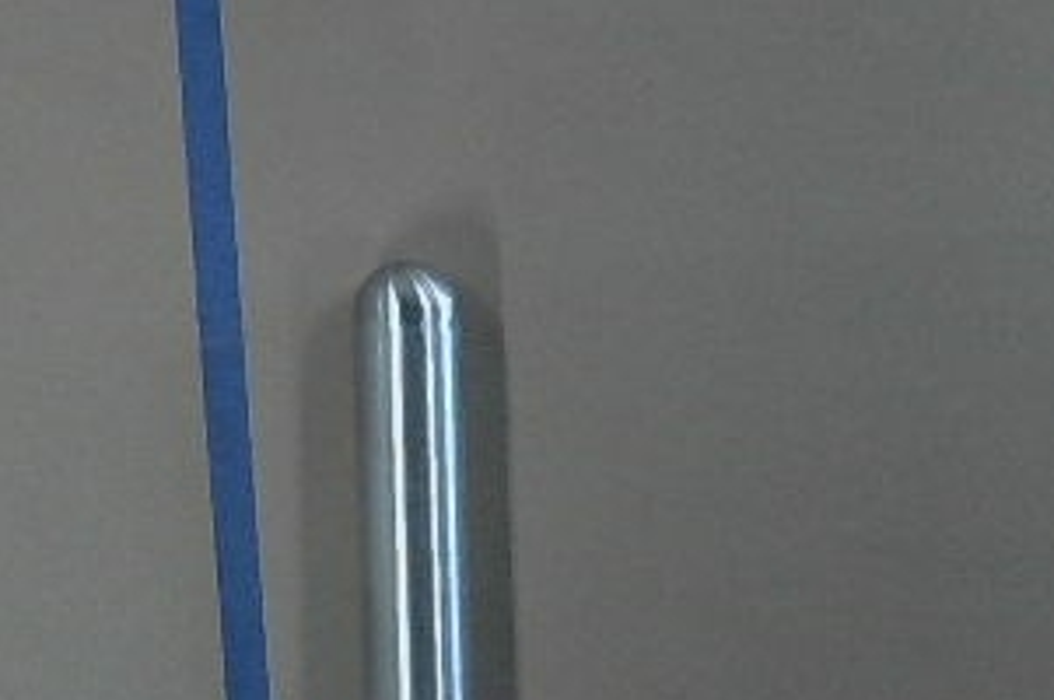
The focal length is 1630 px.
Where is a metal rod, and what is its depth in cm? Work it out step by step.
Location: (411, 327)
Edges: (367, 661), (462, 658)
Span in pixels = sqrt((462 - 367)^2 + (661 - 658)^2) = 95 px
Real span: about 2.1 cm
Depth = focal length * real span / span in pixels = 1630 * 2.1 / 95 = 36.0 cm
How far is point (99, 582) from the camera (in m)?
0.37
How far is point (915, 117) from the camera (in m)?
0.37
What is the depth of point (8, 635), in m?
0.37
